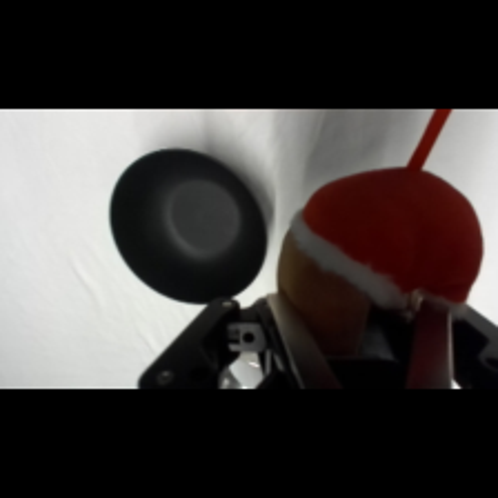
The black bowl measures 0.173 meters across.
